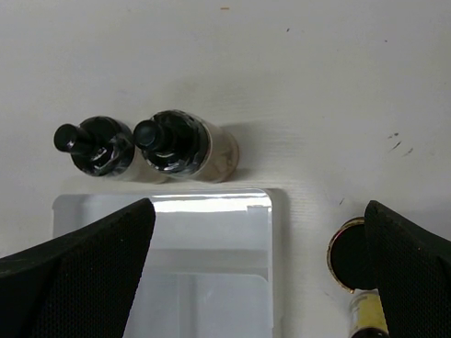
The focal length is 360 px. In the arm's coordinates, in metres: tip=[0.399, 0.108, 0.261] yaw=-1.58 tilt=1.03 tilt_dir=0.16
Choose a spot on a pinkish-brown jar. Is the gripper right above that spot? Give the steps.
Pinkish-brown jar: at (179, 147)
Where the gripper would land: (330, 209)
Offset right in the image ≈ -0.112 m
Offset up in the image ≈ 0.051 m
Image right, in the arm's axes = (cos(yaw), sin(yaw)) = (cos(-1.58), sin(-1.58)) = (-0.009, -1.000)
Image up, in the arm's axes = (-sin(yaw), cos(yaw)) = (1.000, -0.009)
Move = offset right · image right + offset up · image up = -0.112 · (-0.009, -1.000) + 0.051 · (1.000, -0.009) = (0.052, 0.112) m
Goal = tip + move = (0.399, 0.108) + (0.052, 0.112) = (0.451, 0.220) m
Length of the move = √(0.052² + 0.112²) = 0.123 m
Lined up (within 0.02 m)? 0.123 ≥ 0.02, so no
